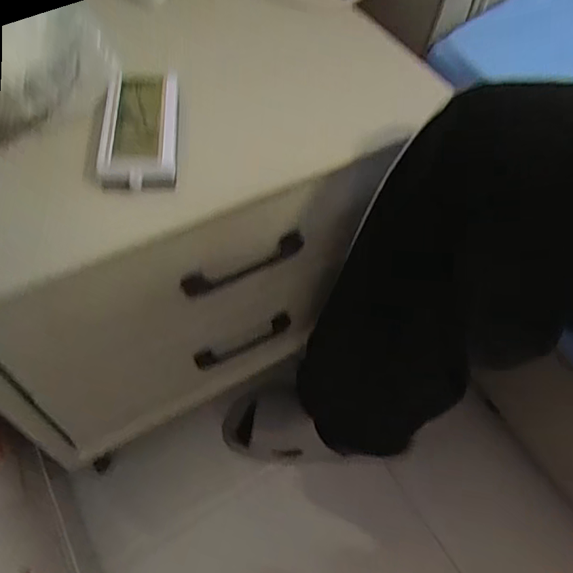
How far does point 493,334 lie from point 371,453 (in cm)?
25.1

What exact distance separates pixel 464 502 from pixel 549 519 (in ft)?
0.33

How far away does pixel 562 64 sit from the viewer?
0.70m

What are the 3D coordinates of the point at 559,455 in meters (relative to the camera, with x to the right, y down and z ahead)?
(0.336, 0.208, 0.613)

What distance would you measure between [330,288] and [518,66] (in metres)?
0.43

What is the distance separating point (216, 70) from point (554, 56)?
0.47 m

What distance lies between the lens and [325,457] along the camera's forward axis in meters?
0.70

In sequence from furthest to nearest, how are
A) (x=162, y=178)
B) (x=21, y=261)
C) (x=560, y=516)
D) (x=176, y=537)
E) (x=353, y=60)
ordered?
(x=176, y=537) → (x=560, y=516) → (x=353, y=60) → (x=21, y=261) → (x=162, y=178)

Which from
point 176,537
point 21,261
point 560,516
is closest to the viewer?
point 21,261

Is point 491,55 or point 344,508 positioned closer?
point 491,55

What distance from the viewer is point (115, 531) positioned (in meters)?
1.05

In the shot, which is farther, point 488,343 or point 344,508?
point 344,508

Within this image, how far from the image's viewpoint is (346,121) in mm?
676

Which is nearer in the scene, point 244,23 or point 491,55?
point 244,23

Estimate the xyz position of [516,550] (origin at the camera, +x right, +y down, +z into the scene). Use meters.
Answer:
(0.295, 0.338, 0.637)

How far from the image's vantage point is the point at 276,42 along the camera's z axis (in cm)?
58.9

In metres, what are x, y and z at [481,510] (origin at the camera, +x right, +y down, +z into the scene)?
(0.258, 0.296, 0.658)

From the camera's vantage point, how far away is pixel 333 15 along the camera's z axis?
1.772 feet

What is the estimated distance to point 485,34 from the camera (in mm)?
604

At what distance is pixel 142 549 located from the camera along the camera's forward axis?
3.494 feet

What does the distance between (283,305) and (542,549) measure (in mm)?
449

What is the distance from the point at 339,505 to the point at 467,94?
0.99 metres

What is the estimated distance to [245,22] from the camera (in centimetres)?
57.7
